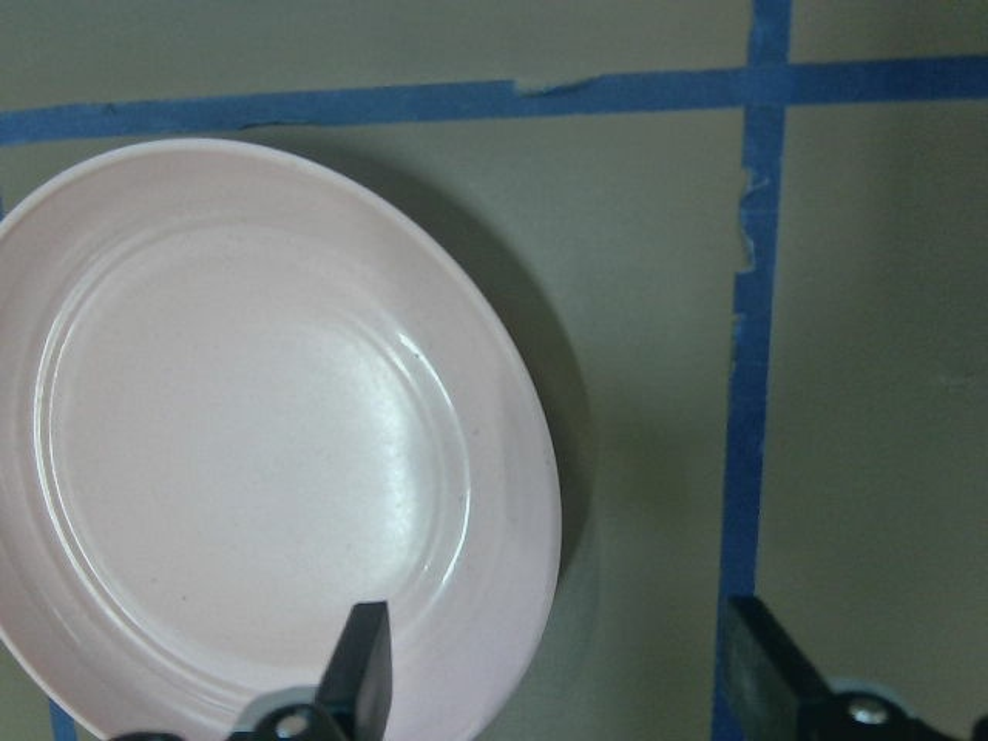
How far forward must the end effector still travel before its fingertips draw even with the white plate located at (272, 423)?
0.068 m
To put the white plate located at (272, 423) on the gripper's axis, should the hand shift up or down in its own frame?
Up
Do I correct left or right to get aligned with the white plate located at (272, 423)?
Left
